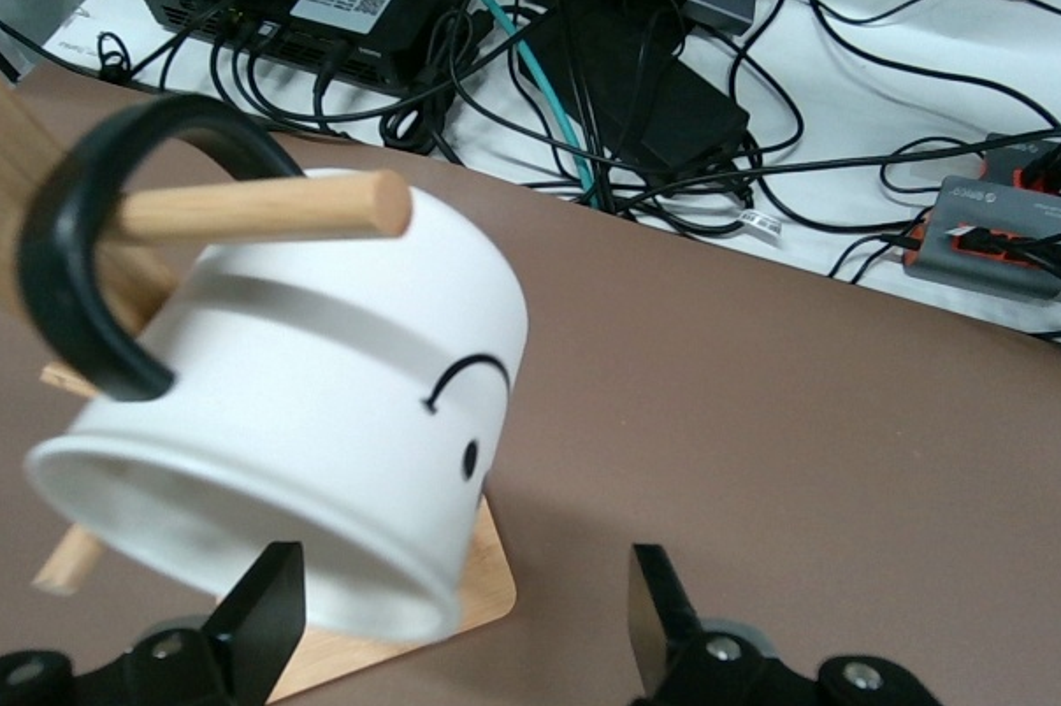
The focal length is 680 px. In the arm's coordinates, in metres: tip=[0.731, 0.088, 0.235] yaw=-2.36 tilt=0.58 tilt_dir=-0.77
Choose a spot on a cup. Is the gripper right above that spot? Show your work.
Cup: pixel (311, 431)
Going straight down, the gripper lands at: (465, 591)
Gap right in the image ≈ -0.022 m
Gap up in the image ≈ 0.018 m
Image right, in the arm's axes = (cos(yaw), sin(yaw)) = (cos(-2.36), sin(-2.36)) = (-0.710, -0.704)
Image up, in the arm's axes = (-sin(yaw), cos(yaw)) = (0.704, -0.710)
Move = gap right * image right + gap up * image up = -0.022 * (-0.710, -0.704) + 0.018 * (0.704, -0.710) = (0.028, 0.003) m
Target = tip + move = (0.731, 0.088) + (0.028, 0.003) = (0.759, 0.091) m
Length of the move = sqrt(0.028^2 + 0.003^2) = 0.028 m
Lined up (within 0.02 m)? 0.028 >= 0.02, so no
